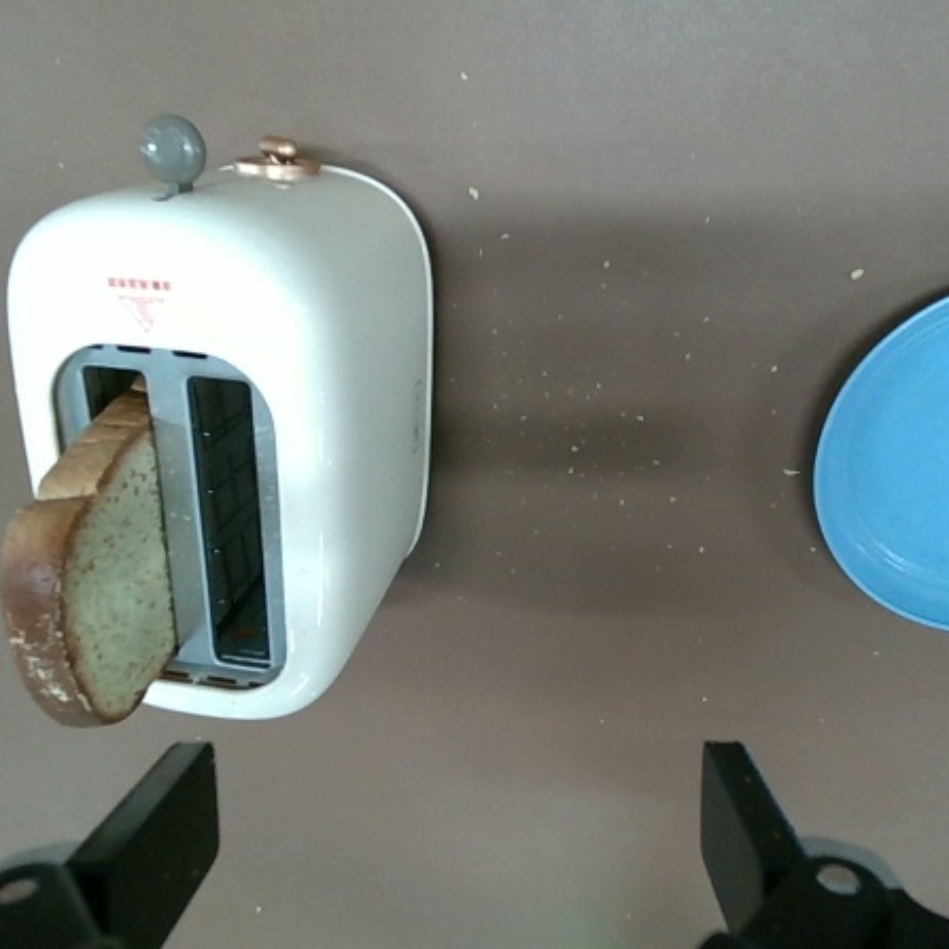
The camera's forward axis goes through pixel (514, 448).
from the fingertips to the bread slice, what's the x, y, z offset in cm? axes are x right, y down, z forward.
(-13.2, -2.8, 10.7)
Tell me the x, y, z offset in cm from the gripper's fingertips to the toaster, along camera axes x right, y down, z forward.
(-7.7, -11.7, 11.9)
